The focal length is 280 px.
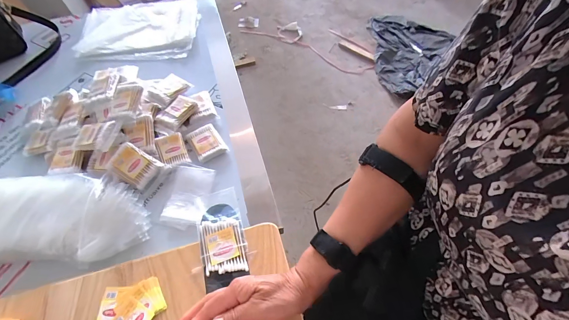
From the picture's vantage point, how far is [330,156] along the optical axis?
1094 millimetres

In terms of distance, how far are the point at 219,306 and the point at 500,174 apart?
0.929 feet

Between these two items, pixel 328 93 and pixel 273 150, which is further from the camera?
pixel 328 93

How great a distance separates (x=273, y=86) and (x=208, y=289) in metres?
1.085

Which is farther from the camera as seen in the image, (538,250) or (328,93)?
(328,93)

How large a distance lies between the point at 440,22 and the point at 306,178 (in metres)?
1.132

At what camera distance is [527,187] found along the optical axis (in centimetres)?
16.7

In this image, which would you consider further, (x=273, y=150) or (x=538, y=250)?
(x=273, y=150)

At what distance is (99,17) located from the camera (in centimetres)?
78.1

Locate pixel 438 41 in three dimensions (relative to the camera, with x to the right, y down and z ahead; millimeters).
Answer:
(778, -602, 1405)

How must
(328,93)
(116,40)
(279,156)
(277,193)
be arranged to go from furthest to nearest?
1. (328,93)
2. (279,156)
3. (277,193)
4. (116,40)

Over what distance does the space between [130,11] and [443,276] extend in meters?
0.958

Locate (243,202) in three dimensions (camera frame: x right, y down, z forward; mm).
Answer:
(-75, 77, 499)

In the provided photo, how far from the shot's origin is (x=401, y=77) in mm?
1255

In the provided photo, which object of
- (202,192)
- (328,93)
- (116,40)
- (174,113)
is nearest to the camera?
(202,192)

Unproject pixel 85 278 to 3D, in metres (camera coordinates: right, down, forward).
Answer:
(-0.271, 0.161, 0.379)

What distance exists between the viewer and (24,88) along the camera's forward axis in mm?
696

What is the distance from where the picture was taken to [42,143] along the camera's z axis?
532mm

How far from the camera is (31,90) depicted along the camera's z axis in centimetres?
70.3

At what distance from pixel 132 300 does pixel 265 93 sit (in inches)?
42.27

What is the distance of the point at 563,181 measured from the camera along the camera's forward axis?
156 mm

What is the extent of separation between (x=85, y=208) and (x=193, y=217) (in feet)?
0.529

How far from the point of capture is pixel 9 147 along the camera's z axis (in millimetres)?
568
